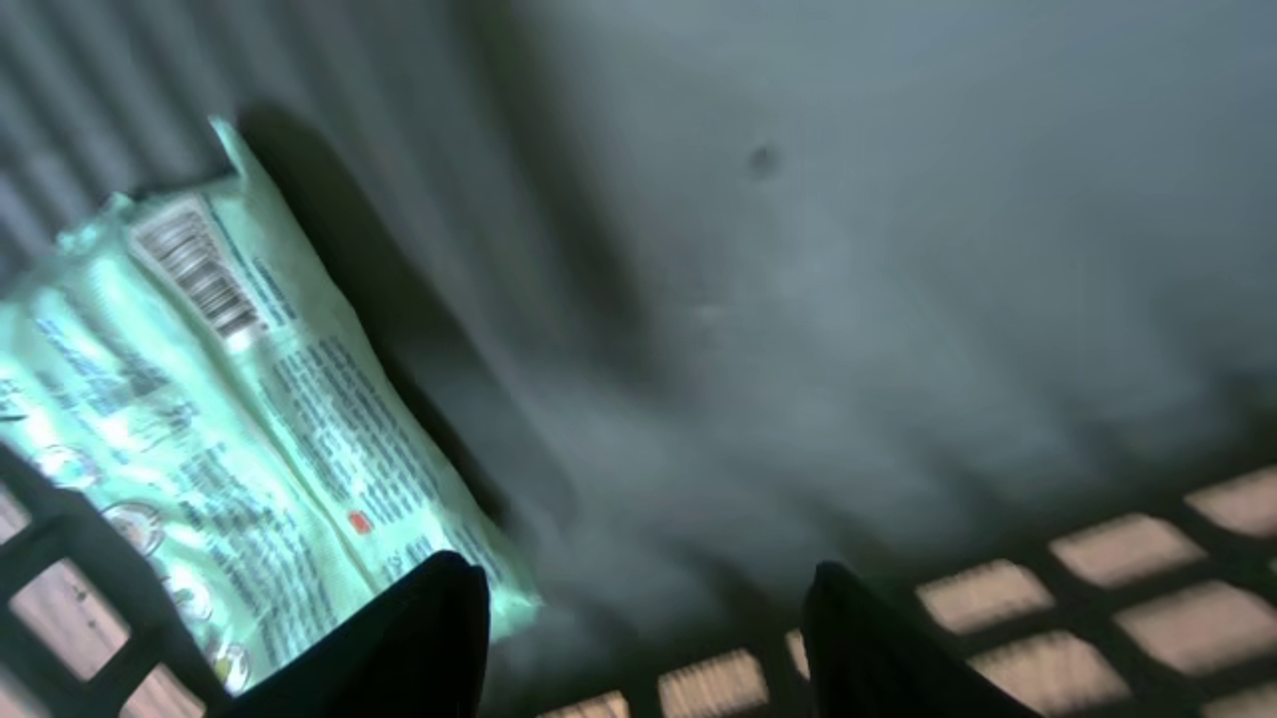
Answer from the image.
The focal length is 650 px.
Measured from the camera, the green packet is 13.3 centimetres away.
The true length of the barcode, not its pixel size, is 2.7 centimetres.
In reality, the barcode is 1.1 centimetres wide.
